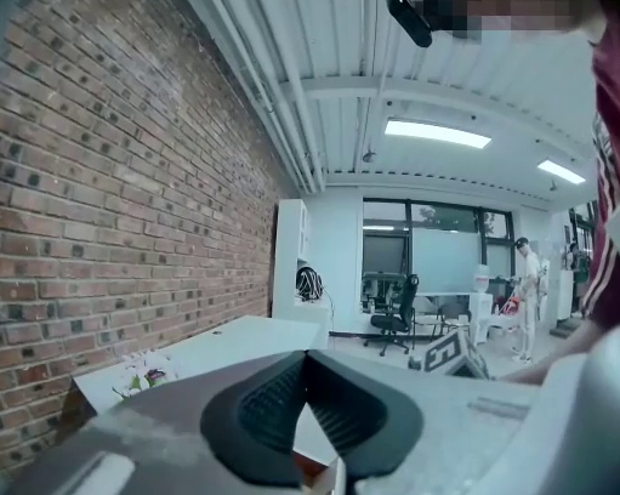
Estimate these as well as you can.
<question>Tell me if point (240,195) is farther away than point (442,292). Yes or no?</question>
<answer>No</answer>
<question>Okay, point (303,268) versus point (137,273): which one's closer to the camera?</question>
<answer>Point (137,273)</answer>
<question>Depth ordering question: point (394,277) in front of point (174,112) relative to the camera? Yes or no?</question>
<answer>No</answer>
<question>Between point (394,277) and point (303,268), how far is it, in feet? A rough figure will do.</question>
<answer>6 feet</answer>
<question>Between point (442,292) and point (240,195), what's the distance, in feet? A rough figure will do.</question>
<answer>12 feet</answer>
